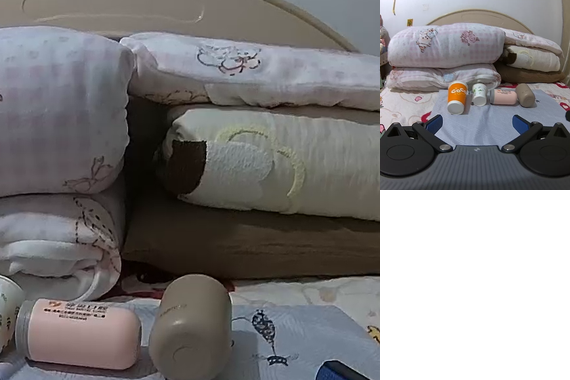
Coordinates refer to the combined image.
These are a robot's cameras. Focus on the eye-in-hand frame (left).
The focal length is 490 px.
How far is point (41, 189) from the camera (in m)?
0.605
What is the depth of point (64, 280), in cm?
60.4
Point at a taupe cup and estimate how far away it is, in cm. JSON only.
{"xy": [190, 329], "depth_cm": 42.8}
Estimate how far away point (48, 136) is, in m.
0.550
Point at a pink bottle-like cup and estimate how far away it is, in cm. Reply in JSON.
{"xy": [84, 333], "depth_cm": 44.9}
